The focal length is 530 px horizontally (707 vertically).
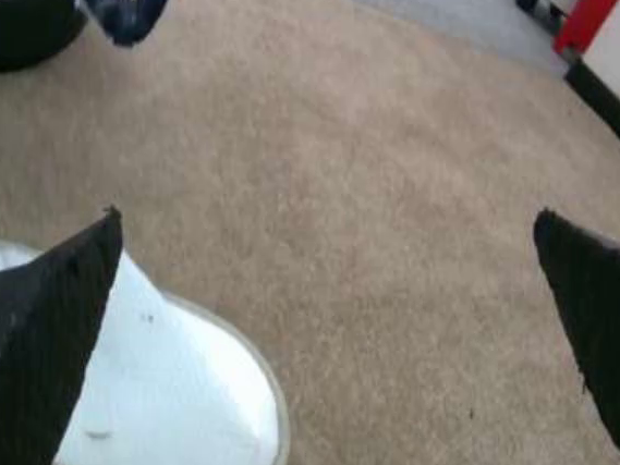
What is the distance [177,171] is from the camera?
0.428m

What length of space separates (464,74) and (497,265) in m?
0.429

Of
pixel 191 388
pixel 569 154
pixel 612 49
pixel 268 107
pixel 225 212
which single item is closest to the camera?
pixel 191 388

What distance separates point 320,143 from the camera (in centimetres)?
56.0

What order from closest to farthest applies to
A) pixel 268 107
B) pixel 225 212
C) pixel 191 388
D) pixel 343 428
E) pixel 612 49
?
pixel 191 388, pixel 343 428, pixel 225 212, pixel 268 107, pixel 612 49

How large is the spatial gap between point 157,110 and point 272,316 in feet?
0.599

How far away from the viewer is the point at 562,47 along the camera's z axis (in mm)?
1462

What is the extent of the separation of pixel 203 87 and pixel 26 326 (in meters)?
0.456

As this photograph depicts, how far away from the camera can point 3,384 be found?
7.3 centimetres

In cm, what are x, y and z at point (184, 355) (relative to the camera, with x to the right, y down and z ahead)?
(-7.2, 5.2, 29.9)

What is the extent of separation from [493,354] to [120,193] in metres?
0.338

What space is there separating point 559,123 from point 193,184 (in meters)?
0.850

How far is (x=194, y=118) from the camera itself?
1.579ft

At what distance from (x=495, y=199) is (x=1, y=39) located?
1.830 ft

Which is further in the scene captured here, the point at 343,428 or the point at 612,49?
the point at 612,49

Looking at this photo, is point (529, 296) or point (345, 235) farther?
point (529, 296)

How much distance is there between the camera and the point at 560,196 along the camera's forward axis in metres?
0.808

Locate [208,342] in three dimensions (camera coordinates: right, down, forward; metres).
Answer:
(-0.061, 0.049, 0.316)

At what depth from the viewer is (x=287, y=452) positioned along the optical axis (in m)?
0.299

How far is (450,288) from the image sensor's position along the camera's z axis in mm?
515

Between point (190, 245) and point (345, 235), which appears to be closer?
point (190, 245)

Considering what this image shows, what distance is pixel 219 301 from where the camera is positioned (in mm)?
370

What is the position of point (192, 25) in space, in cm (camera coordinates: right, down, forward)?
(-13.1, -17.2, 58.0)
